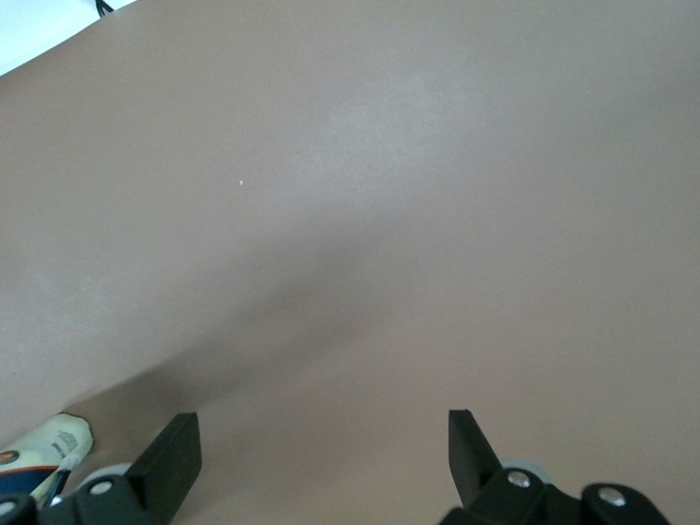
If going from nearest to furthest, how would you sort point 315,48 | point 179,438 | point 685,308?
1. point 179,438
2. point 315,48
3. point 685,308

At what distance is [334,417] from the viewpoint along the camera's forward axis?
587 mm

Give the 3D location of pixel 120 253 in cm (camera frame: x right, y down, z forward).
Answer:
(-29.6, -1.4, 53.8)

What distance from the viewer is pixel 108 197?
52.6 cm

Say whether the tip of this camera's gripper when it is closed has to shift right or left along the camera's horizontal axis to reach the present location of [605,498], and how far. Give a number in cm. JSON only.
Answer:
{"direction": "right", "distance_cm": 6.8}

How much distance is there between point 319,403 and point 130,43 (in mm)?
513

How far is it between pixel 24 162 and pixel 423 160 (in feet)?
1.62

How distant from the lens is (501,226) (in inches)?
21.93

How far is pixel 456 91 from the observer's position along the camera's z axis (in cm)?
52.8

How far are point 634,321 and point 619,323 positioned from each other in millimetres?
22

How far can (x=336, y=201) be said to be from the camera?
21.33 inches

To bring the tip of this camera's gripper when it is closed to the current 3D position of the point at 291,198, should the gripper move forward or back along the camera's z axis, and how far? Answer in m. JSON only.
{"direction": "forward", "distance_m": 0.375}

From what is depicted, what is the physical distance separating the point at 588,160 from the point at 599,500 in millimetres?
553

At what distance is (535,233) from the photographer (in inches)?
22.07

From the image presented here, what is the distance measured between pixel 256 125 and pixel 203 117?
6.4cm

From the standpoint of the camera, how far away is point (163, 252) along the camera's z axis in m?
0.54

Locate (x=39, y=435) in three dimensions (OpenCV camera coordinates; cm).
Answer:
(-38.8, 21.3, 52.0)

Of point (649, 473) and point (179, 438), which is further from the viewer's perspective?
point (649, 473)

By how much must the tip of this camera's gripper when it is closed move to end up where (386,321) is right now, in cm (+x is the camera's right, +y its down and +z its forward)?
(5.6, 1.6, 40.6)

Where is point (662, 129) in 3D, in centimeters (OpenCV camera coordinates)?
(40.4, -17.6, 54.7)

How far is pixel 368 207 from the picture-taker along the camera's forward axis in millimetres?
545

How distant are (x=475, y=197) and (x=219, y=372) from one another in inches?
16.20

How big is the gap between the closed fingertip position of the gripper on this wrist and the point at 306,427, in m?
0.46

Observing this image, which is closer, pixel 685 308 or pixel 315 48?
pixel 315 48

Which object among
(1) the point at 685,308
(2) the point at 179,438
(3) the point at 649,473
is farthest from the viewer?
(3) the point at 649,473

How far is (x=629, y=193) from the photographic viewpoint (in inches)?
21.97

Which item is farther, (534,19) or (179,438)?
(534,19)
